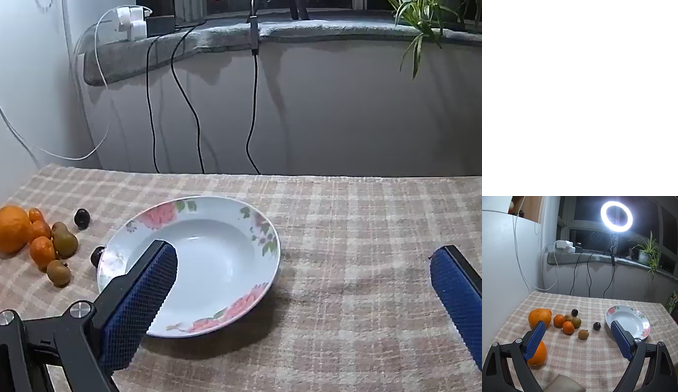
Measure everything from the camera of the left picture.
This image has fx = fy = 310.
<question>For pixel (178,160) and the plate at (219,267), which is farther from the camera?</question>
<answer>Pixel (178,160).</answer>
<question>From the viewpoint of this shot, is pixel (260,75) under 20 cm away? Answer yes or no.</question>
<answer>No.</answer>
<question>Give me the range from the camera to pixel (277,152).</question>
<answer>Around 61.4 cm.</answer>
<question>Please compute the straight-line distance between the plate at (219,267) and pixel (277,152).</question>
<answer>Around 36.4 cm.</answer>
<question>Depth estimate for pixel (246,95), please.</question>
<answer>Around 56.0 cm.</answer>
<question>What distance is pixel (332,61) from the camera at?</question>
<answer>Around 48.1 cm.</answer>
